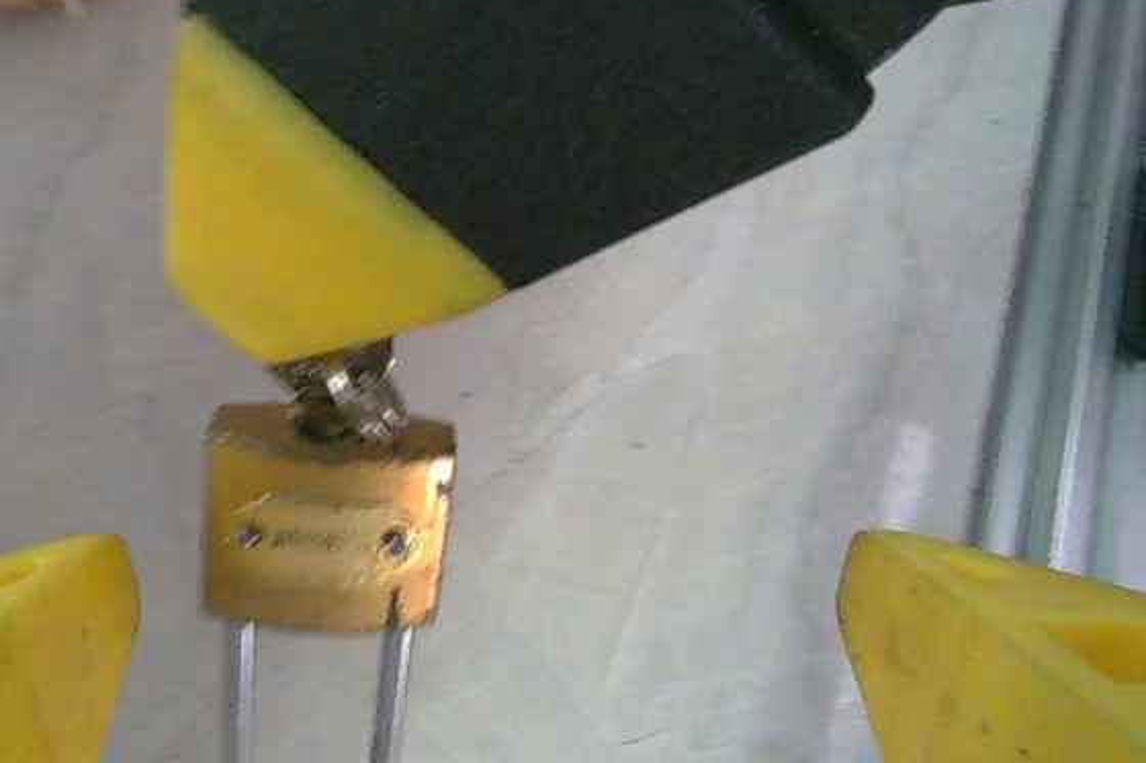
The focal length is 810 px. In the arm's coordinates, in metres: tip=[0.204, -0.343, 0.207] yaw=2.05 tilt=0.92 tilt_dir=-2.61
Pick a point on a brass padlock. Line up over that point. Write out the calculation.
Brass padlock: at (324, 532)
Going straight down, the gripper lands at: (517, 638)
Error right in the picture ≈ -0.020 m
Error up in the picture ≈ 0.005 m
Picture right, in the arm's axes = (cos(yaw), sin(yaw)) = (cos(2.05), sin(2.05)) = (-0.461, 0.887)
Picture up, in the arm's axes = (-sin(yaw), cos(yaw)) = (-0.887, -0.461)
Move = error right · picture right + error up · picture up = -0.020 · (-0.461, 0.887) + 0.005 · (-0.887, -0.461) = (0.005, -0.020) m
Goal = tip + move = (0.204, -0.343) + (0.005, -0.020) = (0.209, -0.363) m
Length of the move = √(0.005² + (-0.020)²) = 0.021 m
Lined up already (within 0.02 m)? 0.021 ≥ 0.02, so no
